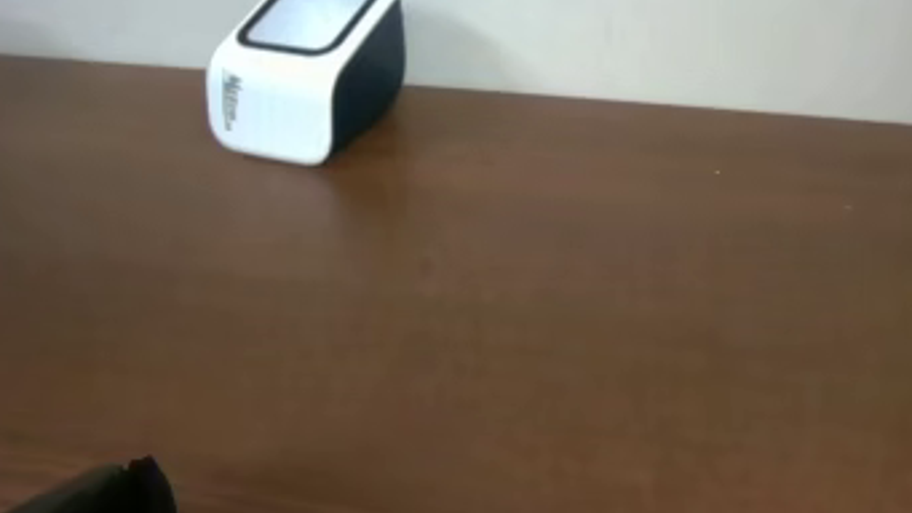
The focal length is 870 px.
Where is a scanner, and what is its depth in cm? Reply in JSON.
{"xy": [306, 65], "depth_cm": 51.8}
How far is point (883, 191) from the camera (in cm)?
52.3
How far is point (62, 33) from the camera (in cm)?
68.4
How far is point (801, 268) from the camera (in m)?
0.447
